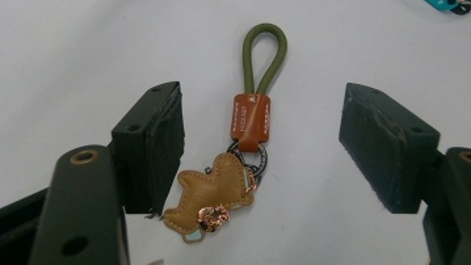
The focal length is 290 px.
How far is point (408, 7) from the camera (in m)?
0.256
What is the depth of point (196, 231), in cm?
17.0
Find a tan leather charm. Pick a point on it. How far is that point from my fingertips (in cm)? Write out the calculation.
Where the fingertips would meet: pixel (258, 95), depth ~ 10.8 cm
Tan leather charm: pixel (217, 192), depth ~ 17.3 cm
Ahead = object depth - fingertip depth = 17.3 - 10.8 = 6.5 cm
Right of the fingertips ~ -2.2 cm
Down from the fingertips ~ 5.6 cm
Total distance = sqrt(ahead**2 + right**2 + down**2) = sqrt(6.5**2 + (-2.2)**2 + 5.6**2) = 8.9 cm
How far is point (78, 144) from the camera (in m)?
0.187
